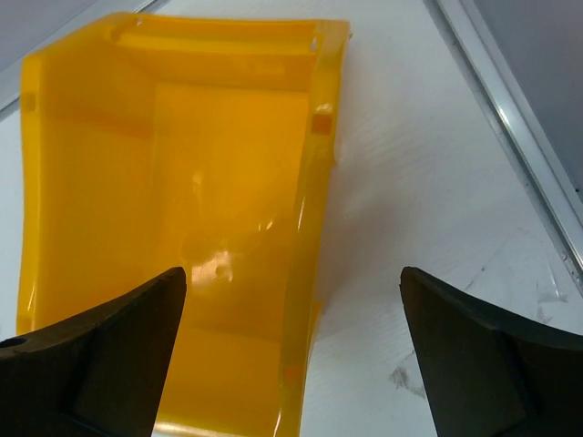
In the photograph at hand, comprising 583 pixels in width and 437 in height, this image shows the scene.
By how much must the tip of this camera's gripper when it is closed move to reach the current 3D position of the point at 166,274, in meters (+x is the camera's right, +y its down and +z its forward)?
(-0.048, 0.001, -0.017)

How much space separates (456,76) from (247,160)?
0.11 meters

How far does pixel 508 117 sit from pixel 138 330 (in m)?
0.17

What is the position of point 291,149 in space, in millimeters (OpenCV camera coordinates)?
(-4, -39, 186)

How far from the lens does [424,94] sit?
6.80 inches

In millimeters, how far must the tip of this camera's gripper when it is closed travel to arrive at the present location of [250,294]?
58

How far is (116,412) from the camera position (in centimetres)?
9.0

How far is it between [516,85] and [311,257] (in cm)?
12.2

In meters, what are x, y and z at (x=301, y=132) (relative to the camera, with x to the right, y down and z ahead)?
(0.001, -0.047, 0.184)

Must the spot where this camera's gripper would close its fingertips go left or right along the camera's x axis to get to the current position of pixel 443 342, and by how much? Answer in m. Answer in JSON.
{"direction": "right", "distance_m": 0.045}

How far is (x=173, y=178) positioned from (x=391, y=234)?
12.2cm

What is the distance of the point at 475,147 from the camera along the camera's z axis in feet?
0.56

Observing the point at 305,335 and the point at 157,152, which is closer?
the point at 305,335

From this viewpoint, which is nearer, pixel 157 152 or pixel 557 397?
pixel 557 397

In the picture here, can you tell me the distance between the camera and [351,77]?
0.585ft

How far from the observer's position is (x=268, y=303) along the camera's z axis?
19.7 cm

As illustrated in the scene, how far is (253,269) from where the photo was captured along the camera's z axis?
19.6 cm

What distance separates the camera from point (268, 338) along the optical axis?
199 millimetres

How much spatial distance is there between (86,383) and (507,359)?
0.09 m

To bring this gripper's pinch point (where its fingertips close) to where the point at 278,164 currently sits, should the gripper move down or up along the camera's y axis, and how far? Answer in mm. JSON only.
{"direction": "up", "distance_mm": 49}

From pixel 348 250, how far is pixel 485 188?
0.07 meters

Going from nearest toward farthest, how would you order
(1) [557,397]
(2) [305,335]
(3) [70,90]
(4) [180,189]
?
1. (1) [557,397]
2. (2) [305,335]
3. (3) [70,90]
4. (4) [180,189]

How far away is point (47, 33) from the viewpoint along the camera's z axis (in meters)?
0.20

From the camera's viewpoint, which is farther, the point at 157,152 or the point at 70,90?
the point at 157,152

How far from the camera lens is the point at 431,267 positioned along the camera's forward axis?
0.592ft

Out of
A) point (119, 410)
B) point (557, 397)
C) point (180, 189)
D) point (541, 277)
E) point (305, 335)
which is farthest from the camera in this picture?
point (180, 189)

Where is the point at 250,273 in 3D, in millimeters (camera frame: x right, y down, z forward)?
(-26, 27, 197)
